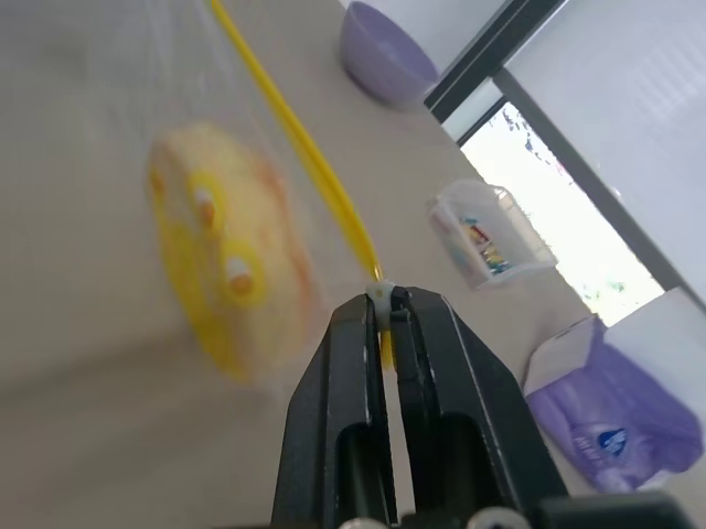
From the lens, the point at (175, 241) is about 19 cm away.
The point at (177, 227) lies at roughly 19 cm from the camera.
Taking depth into account, the point at (500, 222) and the point at (177, 227) are 35 cm apart.
The point at (310, 381) and the point at (631, 393) are 33 cm apart.
The vector from the point at (205, 326) to the point at (417, 349) has a length of 14 cm.
From the lens, the point at (205, 326) is about 19 cm away.
Weighing the point at (631, 393) against the point at (310, 381) for camera distance, the nearer is the point at (310, 381).
The depth of the point at (417, 349) is 8 cm.
